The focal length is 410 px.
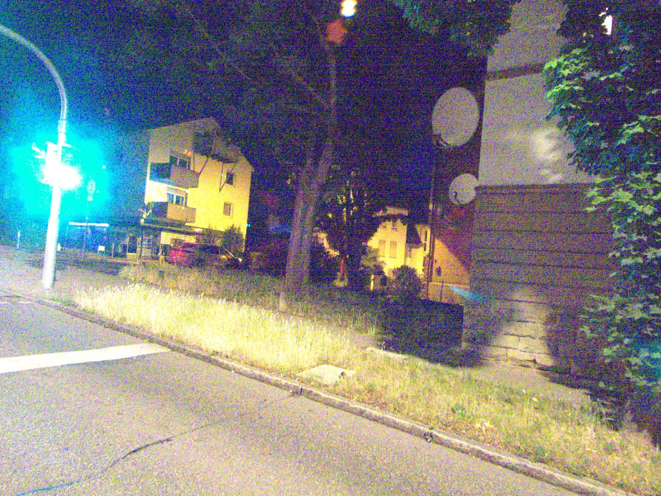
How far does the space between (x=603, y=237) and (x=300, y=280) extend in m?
7.68

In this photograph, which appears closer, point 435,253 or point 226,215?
point 435,253

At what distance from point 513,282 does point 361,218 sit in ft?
54.1

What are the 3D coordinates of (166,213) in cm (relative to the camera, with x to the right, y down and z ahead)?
(-1172, -234, 2913)

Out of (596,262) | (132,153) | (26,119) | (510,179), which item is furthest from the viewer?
(132,153)

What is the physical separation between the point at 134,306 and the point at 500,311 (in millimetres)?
6322

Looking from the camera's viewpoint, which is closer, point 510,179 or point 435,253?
point 510,179

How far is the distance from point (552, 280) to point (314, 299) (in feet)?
20.4

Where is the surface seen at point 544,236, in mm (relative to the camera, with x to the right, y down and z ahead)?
(3541, -176, 6786)

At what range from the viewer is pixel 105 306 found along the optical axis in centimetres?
727

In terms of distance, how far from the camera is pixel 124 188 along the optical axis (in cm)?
3047

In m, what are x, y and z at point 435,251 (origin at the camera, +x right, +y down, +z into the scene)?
(5.74, 0.17, 22.34)

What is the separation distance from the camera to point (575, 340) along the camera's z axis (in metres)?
6.41

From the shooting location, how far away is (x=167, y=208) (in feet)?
95.6

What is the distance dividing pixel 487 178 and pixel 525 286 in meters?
1.94

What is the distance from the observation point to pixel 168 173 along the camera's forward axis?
29.3 meters

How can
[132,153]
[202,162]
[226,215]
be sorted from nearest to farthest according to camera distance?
[132,153] → [202,162] → [226,215]

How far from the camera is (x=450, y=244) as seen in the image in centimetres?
2131

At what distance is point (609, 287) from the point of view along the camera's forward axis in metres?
6.29

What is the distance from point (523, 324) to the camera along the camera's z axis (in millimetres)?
6809

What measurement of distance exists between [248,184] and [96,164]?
1263 cm

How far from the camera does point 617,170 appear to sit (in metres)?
4.05

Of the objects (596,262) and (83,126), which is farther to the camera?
(83,126)
